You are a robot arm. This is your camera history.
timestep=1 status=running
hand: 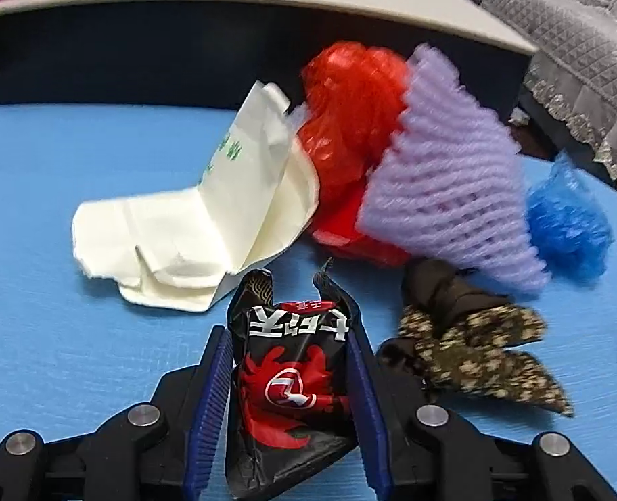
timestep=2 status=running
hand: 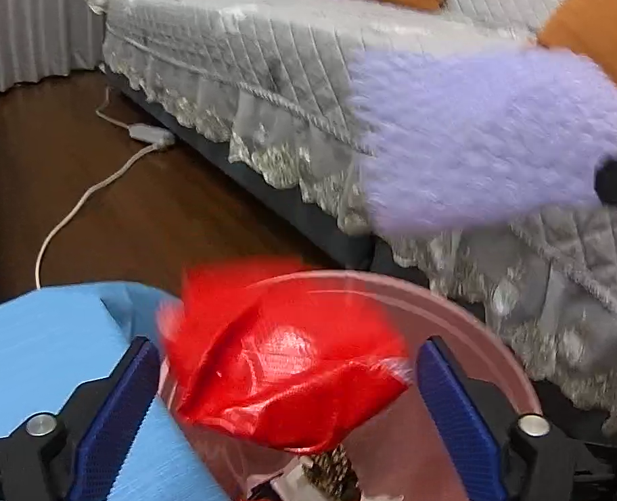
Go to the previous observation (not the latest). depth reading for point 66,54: 28 cm
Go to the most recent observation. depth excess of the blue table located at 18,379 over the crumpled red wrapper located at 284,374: 7 cm
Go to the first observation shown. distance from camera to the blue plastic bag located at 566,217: 23 cm
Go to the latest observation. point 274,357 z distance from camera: 11 cm
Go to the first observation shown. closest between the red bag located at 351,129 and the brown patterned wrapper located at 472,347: the brown patterned wrapper
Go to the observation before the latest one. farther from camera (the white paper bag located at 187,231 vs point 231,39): point 231,39
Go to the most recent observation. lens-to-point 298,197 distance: 69 cm
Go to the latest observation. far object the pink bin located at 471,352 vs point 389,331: the pink bin located at 471,352
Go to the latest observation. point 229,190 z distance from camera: 94 cm
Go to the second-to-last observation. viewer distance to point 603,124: 75 cm
